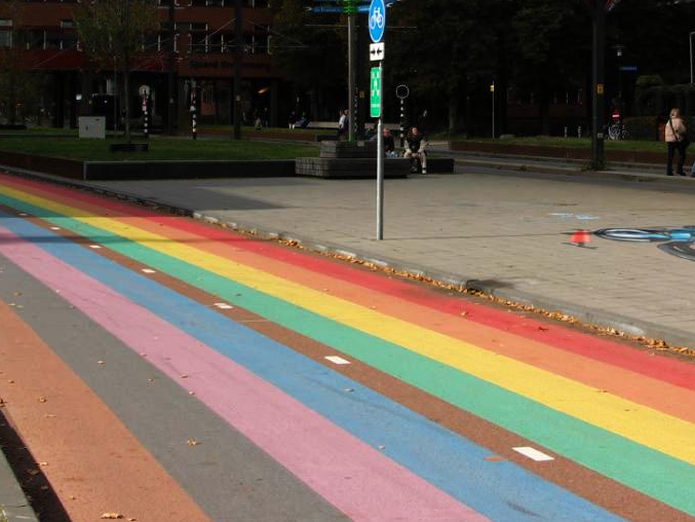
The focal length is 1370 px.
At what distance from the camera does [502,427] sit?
6.92 metres

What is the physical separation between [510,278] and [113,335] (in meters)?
4.13

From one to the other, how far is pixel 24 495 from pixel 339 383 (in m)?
2.96

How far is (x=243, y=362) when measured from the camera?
29.1 feet

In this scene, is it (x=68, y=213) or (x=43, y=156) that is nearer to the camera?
(x=68, y=213)

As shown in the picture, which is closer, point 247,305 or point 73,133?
point 247,305

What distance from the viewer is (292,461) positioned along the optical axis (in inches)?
250

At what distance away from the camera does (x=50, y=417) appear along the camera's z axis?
7.33 meters

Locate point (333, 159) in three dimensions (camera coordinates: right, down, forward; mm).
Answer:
(-312, -2228, 30208)

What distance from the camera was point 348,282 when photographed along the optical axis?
13175mm

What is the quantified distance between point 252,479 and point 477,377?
2.56 m

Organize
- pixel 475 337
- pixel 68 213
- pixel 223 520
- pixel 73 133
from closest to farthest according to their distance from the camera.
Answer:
pixel 223 520
pixel 475 337
pixel 68 213
pixel 73 133

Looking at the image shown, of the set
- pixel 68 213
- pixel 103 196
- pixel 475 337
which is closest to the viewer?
pixel 475 337

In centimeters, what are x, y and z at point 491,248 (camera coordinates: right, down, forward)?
(163, -14, 1547)

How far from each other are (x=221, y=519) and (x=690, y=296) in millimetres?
6697

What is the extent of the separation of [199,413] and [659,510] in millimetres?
2828

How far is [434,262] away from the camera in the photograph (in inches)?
551

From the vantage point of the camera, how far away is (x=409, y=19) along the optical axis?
63533 millimetres

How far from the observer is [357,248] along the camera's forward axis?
612 inches

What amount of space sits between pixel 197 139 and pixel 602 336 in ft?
160

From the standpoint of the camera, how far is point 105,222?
20028 mm

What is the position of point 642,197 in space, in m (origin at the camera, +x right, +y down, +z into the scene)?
(5.36, -1.15, 24.54)

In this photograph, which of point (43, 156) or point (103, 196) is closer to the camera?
point (103, 196)
